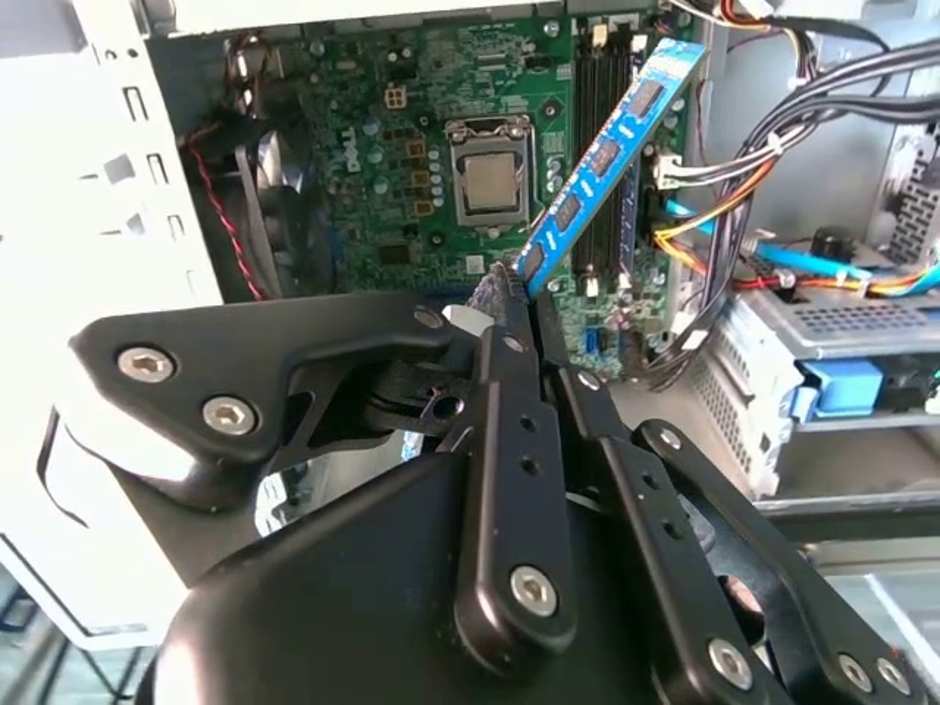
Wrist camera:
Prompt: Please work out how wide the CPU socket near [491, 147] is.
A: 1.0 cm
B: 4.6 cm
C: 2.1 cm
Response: B

